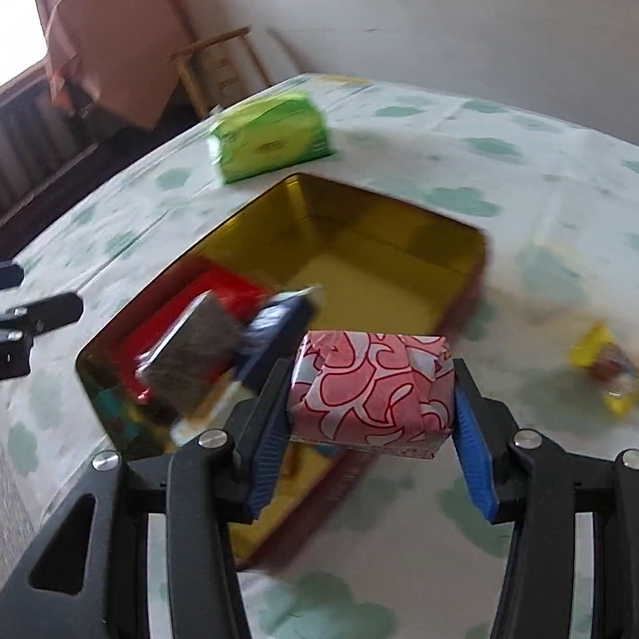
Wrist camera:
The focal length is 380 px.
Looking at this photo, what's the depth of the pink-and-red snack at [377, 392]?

9.8 centimetres.

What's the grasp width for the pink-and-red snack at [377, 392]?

4.5 centimetres.

